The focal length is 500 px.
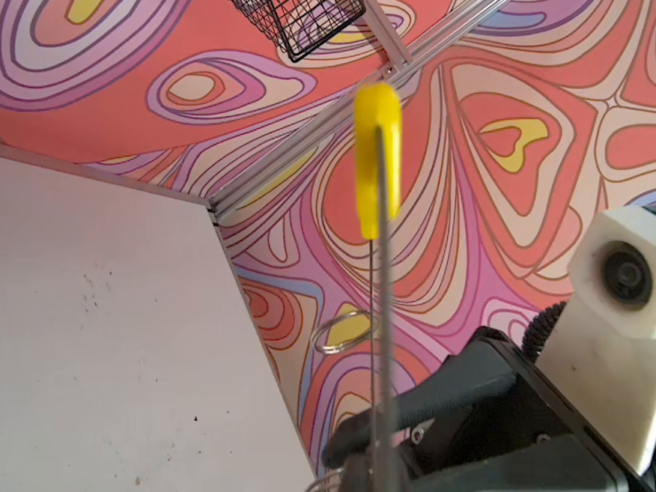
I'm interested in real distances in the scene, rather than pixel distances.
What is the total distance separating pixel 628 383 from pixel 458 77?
0.758 metres

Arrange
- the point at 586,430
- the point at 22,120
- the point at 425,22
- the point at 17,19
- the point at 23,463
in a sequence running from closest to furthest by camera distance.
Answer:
the point at 586,430
the point at 23,463
the point at 17,19
the point at 22,120
the point at 425,22

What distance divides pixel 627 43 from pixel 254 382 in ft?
2.519

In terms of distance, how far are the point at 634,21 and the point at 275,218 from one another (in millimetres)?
694

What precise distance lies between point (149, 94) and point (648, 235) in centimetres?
69.1

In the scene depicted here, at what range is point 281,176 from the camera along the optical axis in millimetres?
988

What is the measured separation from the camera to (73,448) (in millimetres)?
529

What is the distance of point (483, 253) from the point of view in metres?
0.802

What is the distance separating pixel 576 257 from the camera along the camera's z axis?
0.551 feet

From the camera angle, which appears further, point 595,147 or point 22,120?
point 595,147

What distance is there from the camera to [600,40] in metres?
0.750

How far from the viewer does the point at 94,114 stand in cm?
70.1

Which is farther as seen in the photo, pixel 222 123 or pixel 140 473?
pixel 222 123

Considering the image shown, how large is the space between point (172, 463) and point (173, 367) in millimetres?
116

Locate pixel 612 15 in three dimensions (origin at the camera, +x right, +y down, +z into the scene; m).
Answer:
(0.459, -0.347, 0.746)

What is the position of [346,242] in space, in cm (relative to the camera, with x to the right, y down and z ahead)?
(3.7, -1.0, 91.7)

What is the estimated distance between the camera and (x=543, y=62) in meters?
0.787

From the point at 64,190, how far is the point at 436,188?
555 mm

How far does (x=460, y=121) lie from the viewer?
32.97 inches

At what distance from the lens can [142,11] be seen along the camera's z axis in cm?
59.8

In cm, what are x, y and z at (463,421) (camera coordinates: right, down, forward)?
(5.3, 6.2, 19.5)

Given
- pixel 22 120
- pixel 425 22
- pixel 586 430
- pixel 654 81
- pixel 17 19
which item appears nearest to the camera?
pixel 586 430
